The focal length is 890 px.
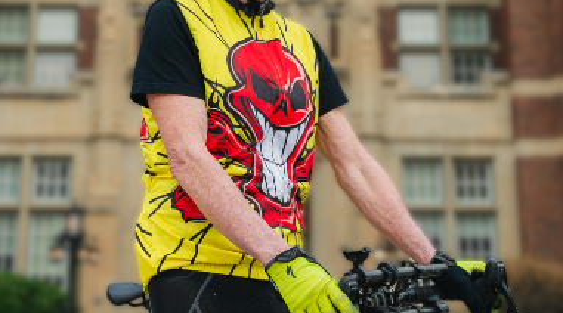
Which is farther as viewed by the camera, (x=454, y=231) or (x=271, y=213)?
(x=454, y=231)

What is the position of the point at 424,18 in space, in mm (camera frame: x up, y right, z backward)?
(3157, 3269, -20330)

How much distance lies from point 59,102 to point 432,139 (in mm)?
7870

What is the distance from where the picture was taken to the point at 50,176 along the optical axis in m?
18.6

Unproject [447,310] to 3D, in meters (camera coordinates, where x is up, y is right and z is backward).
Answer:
(-0.35, 0.37, -2.05)

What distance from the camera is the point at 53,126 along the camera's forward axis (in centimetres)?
1844

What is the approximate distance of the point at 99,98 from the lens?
1808 cm

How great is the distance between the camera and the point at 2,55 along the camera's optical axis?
19836 millimetres

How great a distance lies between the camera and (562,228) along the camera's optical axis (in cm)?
1861

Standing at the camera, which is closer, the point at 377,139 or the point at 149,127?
the point at 149,127

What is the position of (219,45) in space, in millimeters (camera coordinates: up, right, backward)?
(288, -160, -2288)

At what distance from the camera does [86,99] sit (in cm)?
1853

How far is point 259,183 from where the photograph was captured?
89.3 inches

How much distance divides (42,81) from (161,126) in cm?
1834

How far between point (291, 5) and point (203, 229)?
55.0ft

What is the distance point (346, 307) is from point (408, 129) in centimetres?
1731

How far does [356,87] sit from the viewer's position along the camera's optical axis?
18301mm

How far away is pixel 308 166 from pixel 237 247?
35cm

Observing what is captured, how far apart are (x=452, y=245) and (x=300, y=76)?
55.3ft

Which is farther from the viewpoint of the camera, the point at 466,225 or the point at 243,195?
the point at 466,225

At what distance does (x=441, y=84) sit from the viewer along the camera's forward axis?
1949 centimetres
